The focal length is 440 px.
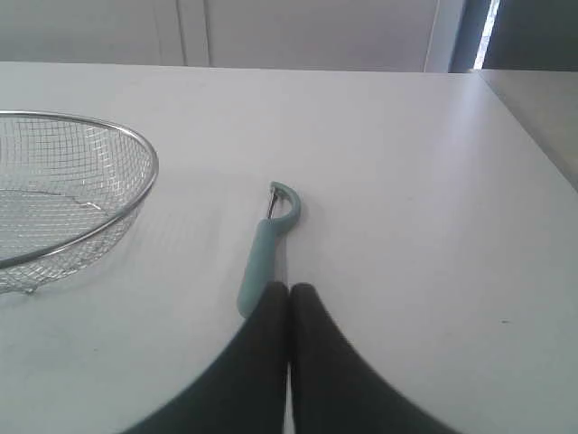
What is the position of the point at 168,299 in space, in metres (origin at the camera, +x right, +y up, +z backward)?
(-0.085, -0.072, -0.319)

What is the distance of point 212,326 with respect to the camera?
0.299 m

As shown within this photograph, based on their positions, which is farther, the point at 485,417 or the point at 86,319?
the point at 86,319

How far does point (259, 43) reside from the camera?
973 millimetres

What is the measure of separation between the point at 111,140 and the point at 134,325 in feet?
0.588

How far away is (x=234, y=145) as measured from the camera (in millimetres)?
502

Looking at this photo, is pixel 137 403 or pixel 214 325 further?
pixel 214 325

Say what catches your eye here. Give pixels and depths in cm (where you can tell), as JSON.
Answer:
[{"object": "basket", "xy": [136, 193]}, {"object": "peeler", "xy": [264, 254], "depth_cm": 33.6}]

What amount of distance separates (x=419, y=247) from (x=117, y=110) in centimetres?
41.6

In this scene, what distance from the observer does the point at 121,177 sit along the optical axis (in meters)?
0.397

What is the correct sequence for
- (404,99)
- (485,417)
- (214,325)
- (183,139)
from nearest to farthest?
(485,417), (214,325), (183,139), (404,99)

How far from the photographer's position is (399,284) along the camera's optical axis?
331 mm

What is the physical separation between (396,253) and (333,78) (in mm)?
384

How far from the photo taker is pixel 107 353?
283 mm

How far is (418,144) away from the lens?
50.5cm

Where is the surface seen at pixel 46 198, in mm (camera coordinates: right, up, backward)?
(-222, 0, -414)

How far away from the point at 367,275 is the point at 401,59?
2.465 ft

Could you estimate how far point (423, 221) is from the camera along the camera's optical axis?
391 millimetres
